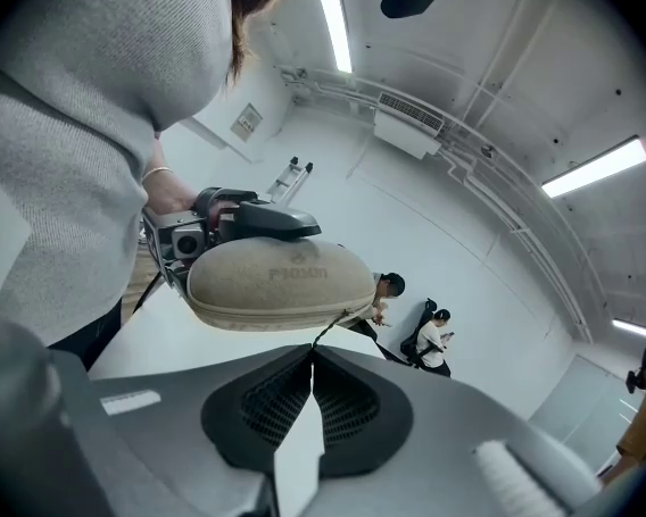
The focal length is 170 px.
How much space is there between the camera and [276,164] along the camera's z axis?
2.780m

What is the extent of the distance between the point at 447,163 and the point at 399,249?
1600 mm

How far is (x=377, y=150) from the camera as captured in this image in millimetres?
2422

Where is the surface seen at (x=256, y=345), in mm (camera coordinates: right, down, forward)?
(-147, 195, 343)

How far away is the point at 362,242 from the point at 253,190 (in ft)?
6.967

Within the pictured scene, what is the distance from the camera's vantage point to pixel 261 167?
2846mm

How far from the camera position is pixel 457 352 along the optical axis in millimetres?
2080

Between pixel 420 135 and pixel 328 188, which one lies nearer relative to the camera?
pixel 420 135

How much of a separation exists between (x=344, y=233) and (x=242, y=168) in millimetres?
2204

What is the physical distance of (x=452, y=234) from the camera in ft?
7.154

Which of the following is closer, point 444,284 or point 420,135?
point 420,135

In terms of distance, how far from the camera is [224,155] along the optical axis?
232.8cm

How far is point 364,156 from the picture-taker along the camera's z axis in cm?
246.5

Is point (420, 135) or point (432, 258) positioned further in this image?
point (432, 258)

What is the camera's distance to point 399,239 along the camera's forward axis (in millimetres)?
2349

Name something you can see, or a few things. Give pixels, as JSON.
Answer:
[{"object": "closed case", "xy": [279, 283]}, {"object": "cord", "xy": [326, 330]}]

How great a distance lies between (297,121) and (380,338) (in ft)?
13.017

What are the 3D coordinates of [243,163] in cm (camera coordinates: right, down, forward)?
(-141.5, -174.5, 273.5)
